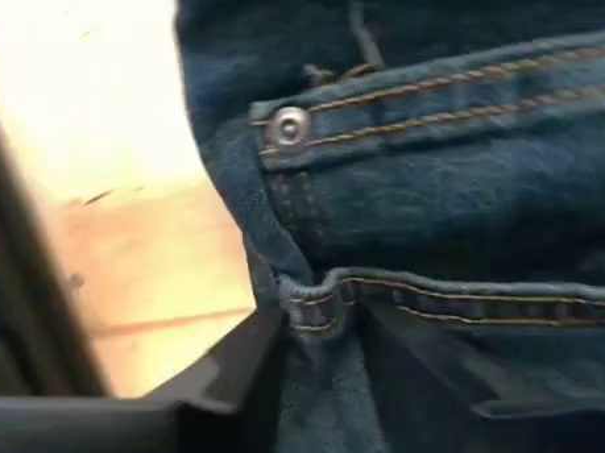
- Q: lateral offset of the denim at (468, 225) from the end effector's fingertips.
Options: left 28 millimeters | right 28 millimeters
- right 28 millimeters
